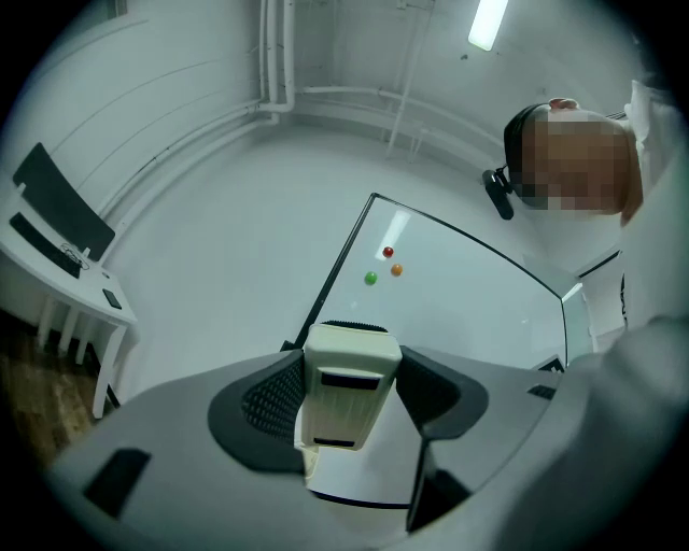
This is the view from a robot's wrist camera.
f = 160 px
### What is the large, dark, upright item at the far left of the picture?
A monitor

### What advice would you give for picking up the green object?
Grip it gently so it does not roll

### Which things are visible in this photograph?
A person wearing a headset, a desk with a monitor, a black-edged surface with three small round objects, and a cream object between the gripper's jaws are visible.

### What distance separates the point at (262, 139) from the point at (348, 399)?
97.1in

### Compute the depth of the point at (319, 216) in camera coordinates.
40.7in

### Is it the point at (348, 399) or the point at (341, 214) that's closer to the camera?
the point at (348, 399)

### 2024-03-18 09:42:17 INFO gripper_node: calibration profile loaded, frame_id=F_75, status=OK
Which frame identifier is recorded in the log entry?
F_75

